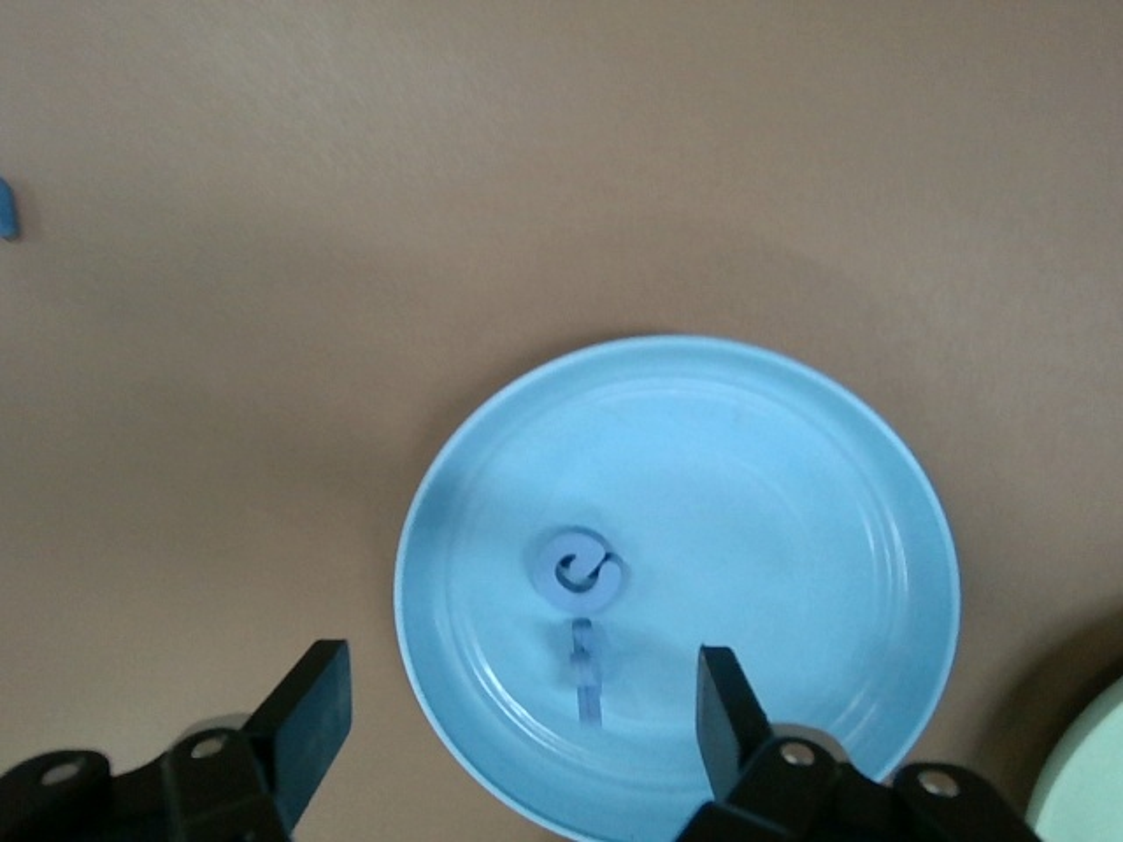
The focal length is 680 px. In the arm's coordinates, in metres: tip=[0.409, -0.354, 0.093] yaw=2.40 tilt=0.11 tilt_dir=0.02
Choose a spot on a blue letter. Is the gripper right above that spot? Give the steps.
Blue letter: at (579, 572)
Spot straight below the gripper: (558, 556)
Offset right in the image ≈ 0.008 m
Offset up in the image ≈ -0.006 m
Image right, in the arm's axes = (cos(yaw), sin(yaw)) = (cos(2.40), sin(2.40)) = (-0.737, 0.675)
Image up, in the arm's axes = (-sin(yaw), cos(yaw)) = (-0.675, -0.737)
Move = offset right × image right + offset up × image up = 0.008 × (-0.737, 0.675) + (-0.006) × (-0.675, -0.737) = (-0.002, 0.010) m
Target = tip + move = (0.409, -0.354) + (-0.002, 0.010) = (0.407, -0.344) m
Distance to move = √((-0.002)² + 0.010²) = 0.010 m
Lined up (within 0.02 m)? 0.010 < 0.02, so yes
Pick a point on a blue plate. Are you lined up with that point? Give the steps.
Blue plate: at (806, 455)
Spot straight below the gripper: (558, 556)
Offset right in the image ≈ 0.089 m
Offset up in the image ≈ 0.039 m
Image right, in the arm's axes = (cos(yaw), sin(yaw)) = (cos(2.40), sin(2.40)) = (-0.737, 0.675)
Image up, in the arm's axes = (-sin(yaw), cos(yaw)) = (-0.675, -0.737)
Move = offset right × image right + offset up × image up = 0.089 × (-0.737, 0.675) + 0.039 × (-0.675, -0.737) = (-0.092, 0.031) m
Target = tip + move = (0.409, -0.354) + (-0.092, 0.031) = (0.317, -0.323) m
Distance to move = √((-0.092)² + 0.031²) = 0.097 m
Lined up (within 0.02 m)? 0.097 ≥ 0.02, so no
